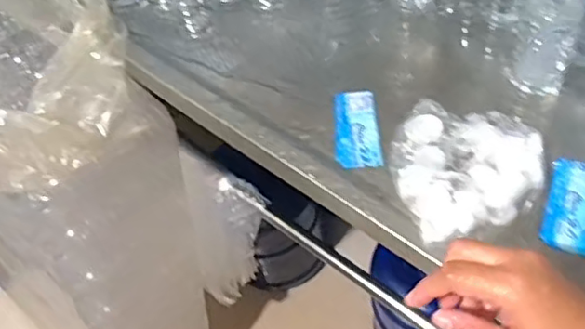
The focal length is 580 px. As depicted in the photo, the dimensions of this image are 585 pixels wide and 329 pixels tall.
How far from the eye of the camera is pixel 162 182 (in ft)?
2.918

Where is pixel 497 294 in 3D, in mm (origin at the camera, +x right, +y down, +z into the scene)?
(124, 78, 340)

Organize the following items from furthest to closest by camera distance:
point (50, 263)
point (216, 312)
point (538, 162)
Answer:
point (216, 312)
point (50, 263)
point (538, 162)

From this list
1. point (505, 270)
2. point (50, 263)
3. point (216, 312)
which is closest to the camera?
point (505, 270)

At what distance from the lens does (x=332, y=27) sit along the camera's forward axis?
785 millimetres

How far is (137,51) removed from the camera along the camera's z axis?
77.3cm

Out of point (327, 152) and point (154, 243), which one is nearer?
point (327, 152)

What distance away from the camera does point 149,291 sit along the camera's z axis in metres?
1.054

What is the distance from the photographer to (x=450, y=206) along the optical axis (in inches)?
22.41

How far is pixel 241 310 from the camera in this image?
1.424 metres

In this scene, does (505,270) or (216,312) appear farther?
(216,312)

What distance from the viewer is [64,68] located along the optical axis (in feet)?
2.386

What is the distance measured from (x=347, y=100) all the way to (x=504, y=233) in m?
0.243

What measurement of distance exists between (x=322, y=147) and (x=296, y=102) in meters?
0.079

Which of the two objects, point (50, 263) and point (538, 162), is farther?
point (50, 263)

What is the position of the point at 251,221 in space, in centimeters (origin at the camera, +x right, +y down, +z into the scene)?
(-6.9, 10.2, 105.7)

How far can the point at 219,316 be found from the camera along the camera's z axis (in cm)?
140.5

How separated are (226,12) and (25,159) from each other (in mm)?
318

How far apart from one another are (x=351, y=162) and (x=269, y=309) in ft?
2.888

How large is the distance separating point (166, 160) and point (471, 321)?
598 mm

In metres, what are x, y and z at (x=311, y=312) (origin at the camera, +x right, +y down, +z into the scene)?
(0.050, 0.365, 1.444)

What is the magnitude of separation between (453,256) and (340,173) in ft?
0.899

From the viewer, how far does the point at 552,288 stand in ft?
1.093
